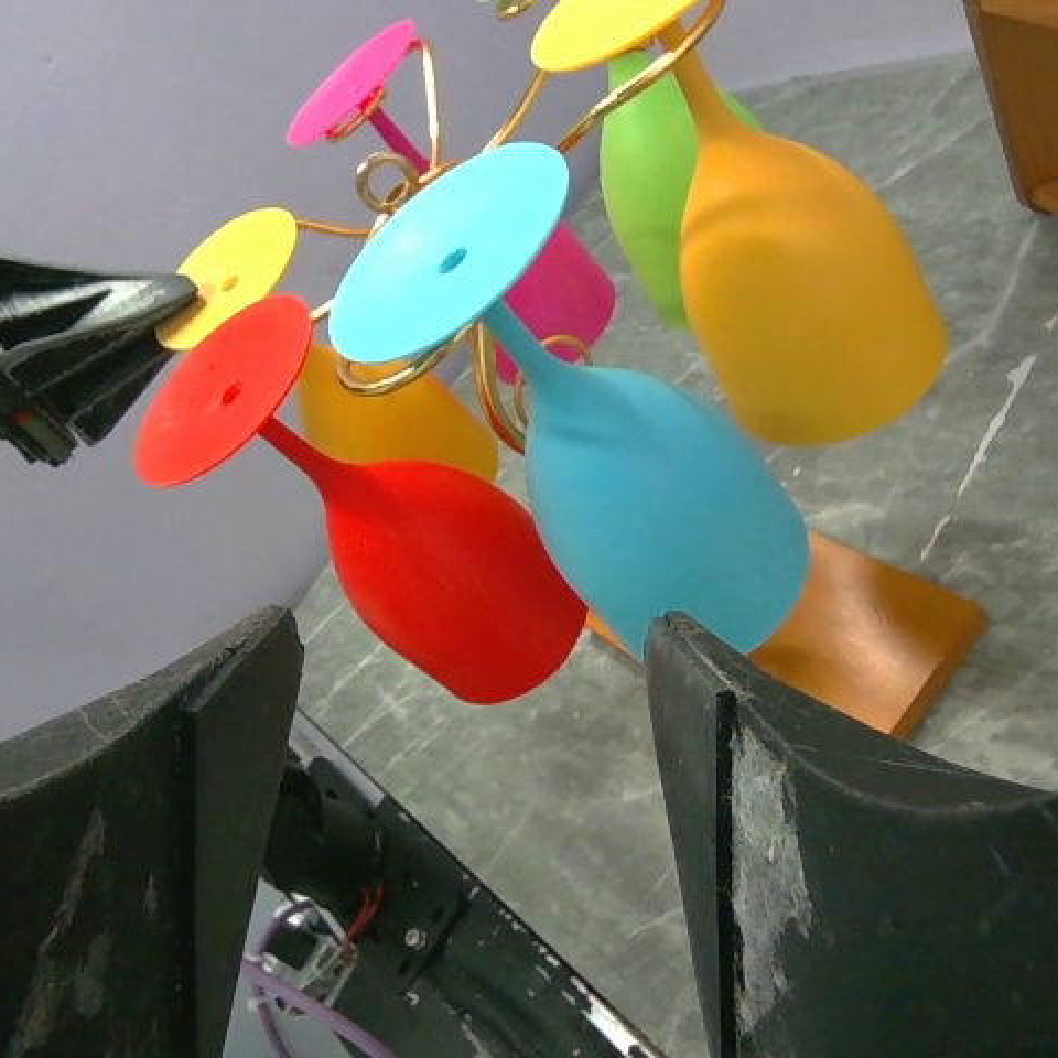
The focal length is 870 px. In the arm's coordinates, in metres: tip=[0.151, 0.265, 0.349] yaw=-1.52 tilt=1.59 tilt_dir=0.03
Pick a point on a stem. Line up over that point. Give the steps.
Stem: pixel (380, 120)
Where the gripper would land: (987, 996)
Gap right in the image ≈ -0.073 m
Gap up in the image ≈ 0.310 m
Image right, in the arm's axes = (cos(yaw), sin(yaw)) = (cos(-1.52), sin(-1.52)) = (0.051, -0.999)
Image up, in the arm's axes = (-sin(yaw), cos(yaw)) = (0.999, 0.051)
Move = gap right × image right + gap up × image up = -0.073 × (0.051, -0.999) + 0.310 × (0.999, 0.051) = (0.306, 0.089) m
Target = tip + move = (0.151, 0.265) + (0.306, 0.089) = (0.457, 0.354) m
Length of the move = √(0.306² + 0.089²) = 0.319 m
Lined up to begin with (within 0.02 m)? 0.319 ≥ 0.02, so no
